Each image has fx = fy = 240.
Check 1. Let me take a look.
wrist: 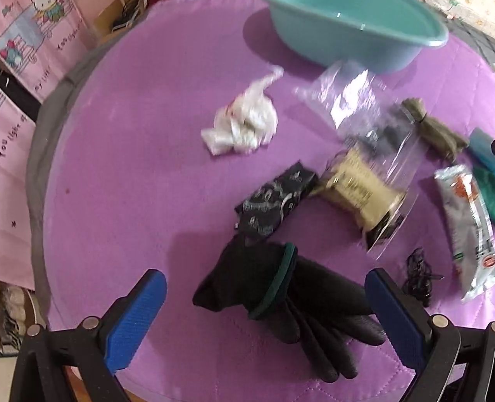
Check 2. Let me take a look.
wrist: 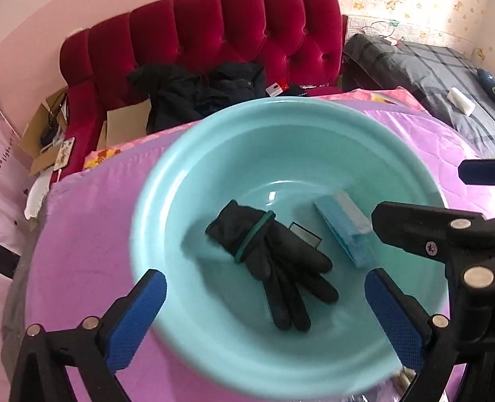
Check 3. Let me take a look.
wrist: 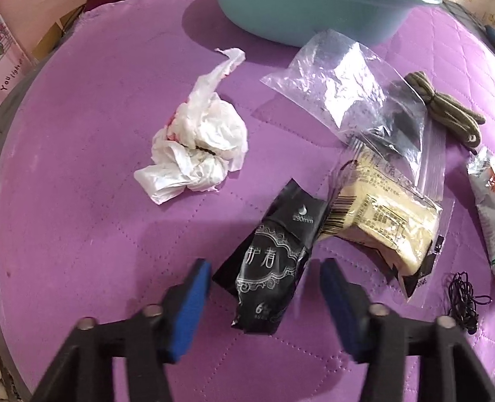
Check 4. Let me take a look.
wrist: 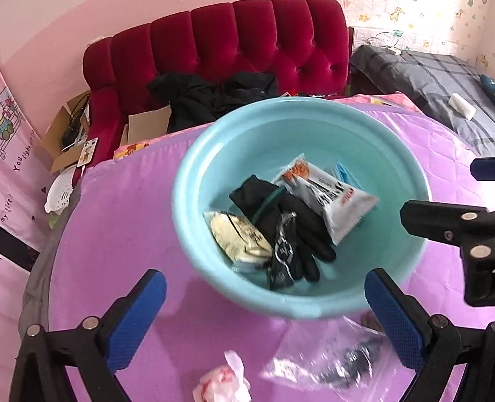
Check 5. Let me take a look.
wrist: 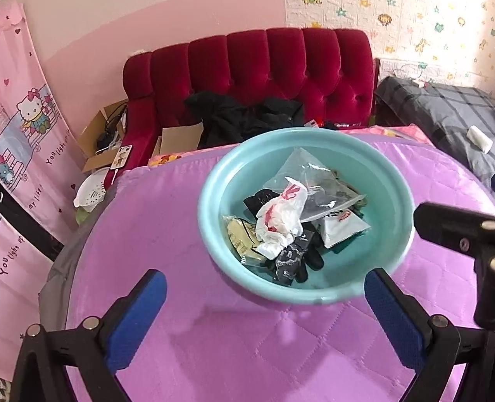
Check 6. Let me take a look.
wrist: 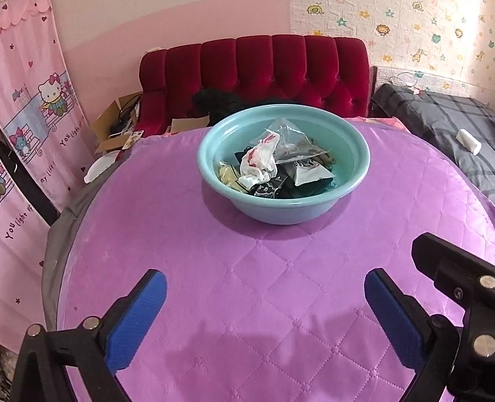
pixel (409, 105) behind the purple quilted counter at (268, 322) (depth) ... 29.0 inches.
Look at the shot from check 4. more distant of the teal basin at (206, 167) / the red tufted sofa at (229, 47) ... The red tufted sofa.
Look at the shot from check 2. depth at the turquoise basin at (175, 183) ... 8.4 inches.
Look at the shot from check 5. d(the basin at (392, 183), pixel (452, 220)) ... 9.4 inches.
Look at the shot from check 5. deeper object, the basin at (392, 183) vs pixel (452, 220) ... The basin at (392, 183).
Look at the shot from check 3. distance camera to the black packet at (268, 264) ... 4.4 inches.
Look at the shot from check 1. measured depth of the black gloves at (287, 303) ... 5.9 inches.
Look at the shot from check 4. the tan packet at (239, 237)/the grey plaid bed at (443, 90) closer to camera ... The tan packet.
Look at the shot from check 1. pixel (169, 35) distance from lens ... 12.2 inches.
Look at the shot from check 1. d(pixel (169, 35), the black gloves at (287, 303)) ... 16.1 inches.
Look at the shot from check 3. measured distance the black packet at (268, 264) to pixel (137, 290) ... 3.3 inches.
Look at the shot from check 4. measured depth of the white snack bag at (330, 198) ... 10.2 inches.
